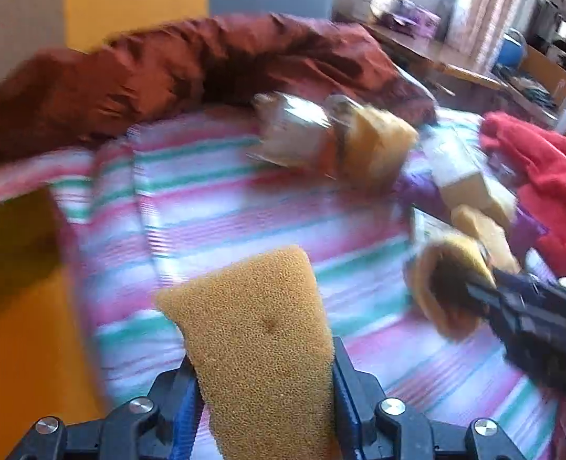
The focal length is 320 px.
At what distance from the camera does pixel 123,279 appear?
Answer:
20.6 centimetres
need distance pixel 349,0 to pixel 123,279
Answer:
125.1 centimetres
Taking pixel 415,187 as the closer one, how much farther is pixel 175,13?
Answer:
36.6 centimetres
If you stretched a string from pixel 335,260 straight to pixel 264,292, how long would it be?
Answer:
15.9 centimetres
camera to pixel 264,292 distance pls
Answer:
10.5 centimetres
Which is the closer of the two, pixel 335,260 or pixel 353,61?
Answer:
Pixel 335,260
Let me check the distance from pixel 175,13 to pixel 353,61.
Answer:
58.8 centimetres
